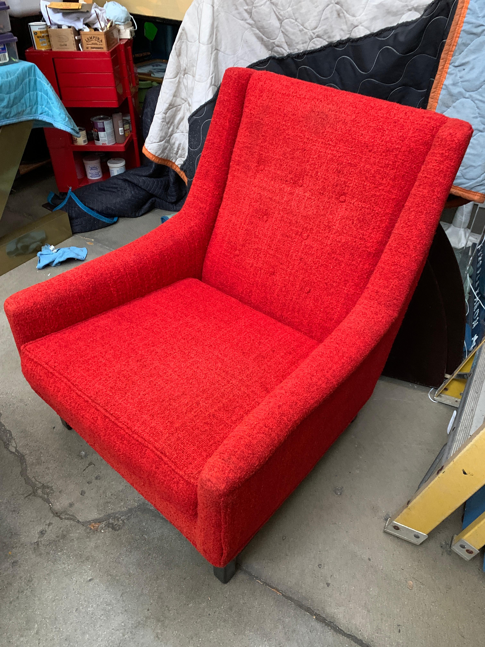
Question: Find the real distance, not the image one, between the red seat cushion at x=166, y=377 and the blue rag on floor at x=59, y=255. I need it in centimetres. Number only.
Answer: 115.6

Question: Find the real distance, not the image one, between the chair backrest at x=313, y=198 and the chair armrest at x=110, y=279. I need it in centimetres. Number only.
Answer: 52.1

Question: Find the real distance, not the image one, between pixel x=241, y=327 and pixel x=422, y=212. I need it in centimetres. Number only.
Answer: 48.5

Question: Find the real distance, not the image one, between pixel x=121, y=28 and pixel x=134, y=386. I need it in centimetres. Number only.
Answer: 191.1

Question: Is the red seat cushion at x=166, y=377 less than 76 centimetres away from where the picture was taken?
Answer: No.

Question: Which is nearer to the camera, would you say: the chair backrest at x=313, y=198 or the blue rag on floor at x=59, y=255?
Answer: chair backrest

